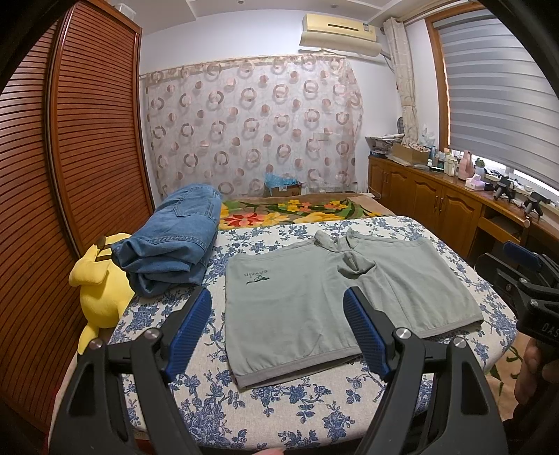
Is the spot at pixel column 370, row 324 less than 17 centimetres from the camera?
yes

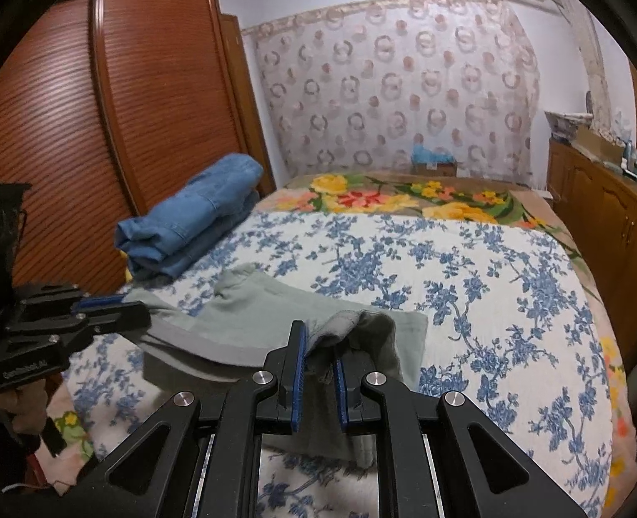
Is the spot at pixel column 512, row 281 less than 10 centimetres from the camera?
no

